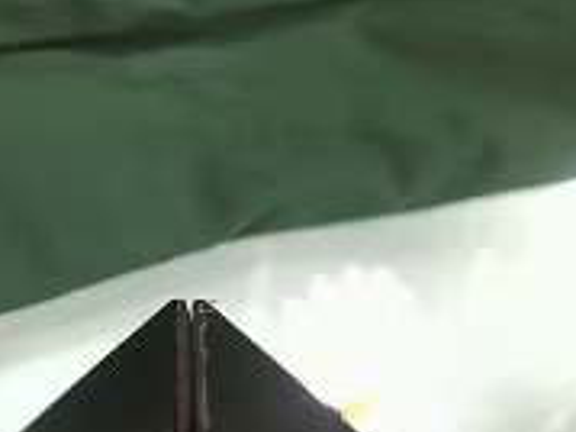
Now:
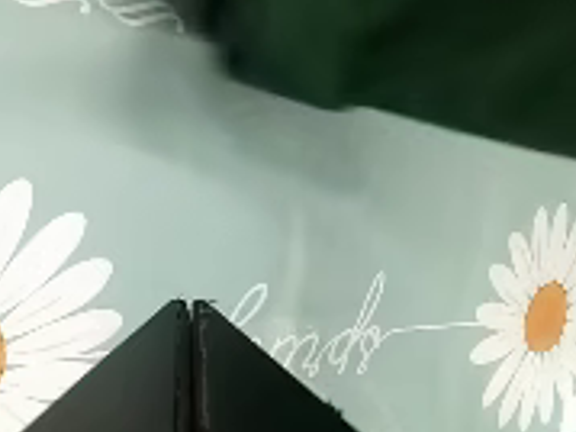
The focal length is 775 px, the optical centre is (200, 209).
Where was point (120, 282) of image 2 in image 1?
out of view
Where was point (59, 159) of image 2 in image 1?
out of view
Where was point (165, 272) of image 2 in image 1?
out of view
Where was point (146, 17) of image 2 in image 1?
out of view
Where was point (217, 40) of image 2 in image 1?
out of view
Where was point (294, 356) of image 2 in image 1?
out of view
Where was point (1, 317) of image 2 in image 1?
out of view
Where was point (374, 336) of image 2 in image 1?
out of view
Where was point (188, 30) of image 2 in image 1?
out of view
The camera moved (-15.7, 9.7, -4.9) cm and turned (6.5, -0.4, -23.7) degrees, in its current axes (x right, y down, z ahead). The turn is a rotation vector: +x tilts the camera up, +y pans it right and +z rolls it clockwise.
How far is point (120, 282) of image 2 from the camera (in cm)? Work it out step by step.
Same point in image 1: out of view, so can't triangulate
Estimated depth ≈ 26.3 cm
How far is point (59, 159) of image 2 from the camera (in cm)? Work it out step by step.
Same point in image 1: out of view, so can't triangulate
Estimated depth ≈ 24.4 cm
